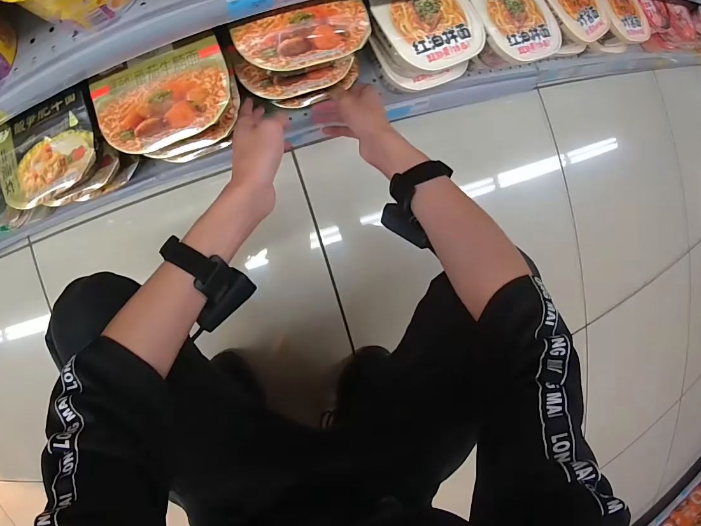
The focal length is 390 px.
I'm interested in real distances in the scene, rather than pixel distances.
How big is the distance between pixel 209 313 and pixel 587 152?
192.76 inches

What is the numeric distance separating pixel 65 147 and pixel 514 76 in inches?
29.06

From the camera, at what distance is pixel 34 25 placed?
240 mm

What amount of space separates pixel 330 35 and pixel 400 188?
0.601 feet

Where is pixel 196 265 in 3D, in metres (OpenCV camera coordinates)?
(-0.134, 0.003, 0.323)

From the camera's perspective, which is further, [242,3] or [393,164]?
[393,164]

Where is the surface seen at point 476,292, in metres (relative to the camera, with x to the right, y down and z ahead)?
(0.124, 0.029, 0.367)

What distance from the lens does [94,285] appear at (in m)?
0.34

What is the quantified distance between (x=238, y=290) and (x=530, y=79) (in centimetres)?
66.7

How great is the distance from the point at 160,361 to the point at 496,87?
69.8 centimetres

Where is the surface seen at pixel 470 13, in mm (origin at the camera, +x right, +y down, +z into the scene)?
(183, -339, 445)

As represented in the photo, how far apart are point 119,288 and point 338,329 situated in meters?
0.49

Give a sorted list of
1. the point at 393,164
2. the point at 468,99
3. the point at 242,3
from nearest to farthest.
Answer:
the point at 242,3
the point at 393,164
the point at 468,99

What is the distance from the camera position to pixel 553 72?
65.2cm

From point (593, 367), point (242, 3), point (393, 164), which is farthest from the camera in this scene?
point (593, 367)

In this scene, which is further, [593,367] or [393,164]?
[593,367]

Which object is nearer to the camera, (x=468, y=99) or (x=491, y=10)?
(x=491, y=10)

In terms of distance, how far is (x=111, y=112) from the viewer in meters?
0.34

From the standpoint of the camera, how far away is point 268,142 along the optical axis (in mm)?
349

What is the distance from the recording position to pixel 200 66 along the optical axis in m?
0.35

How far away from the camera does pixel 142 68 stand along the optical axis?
336mm

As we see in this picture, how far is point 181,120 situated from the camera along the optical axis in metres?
0.35

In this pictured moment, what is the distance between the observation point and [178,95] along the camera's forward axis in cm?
34.7
